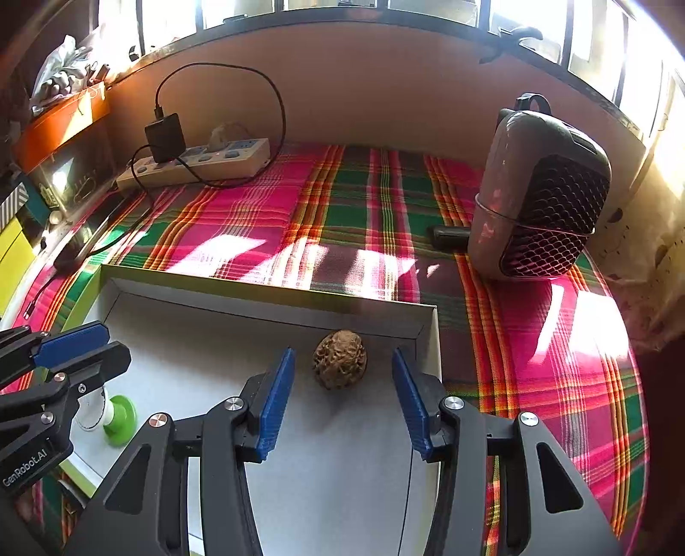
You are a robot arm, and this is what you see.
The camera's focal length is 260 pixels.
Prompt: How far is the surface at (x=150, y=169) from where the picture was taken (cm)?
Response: The surface at (x=150, y=169) sits about 27.9 centimeters away.

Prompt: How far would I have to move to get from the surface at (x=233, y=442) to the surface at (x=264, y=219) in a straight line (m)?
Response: My estimate is 0.201 meters.

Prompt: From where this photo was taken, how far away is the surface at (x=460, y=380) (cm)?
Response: Close to 13.7 centimeters.

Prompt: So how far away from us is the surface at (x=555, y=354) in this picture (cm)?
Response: Depth: 14.4 centimeters.

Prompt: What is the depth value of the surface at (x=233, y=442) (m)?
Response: The camera is 0.061 meters from the surface at (x=233, y=442).

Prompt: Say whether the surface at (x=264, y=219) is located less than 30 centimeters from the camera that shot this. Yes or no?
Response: Yes

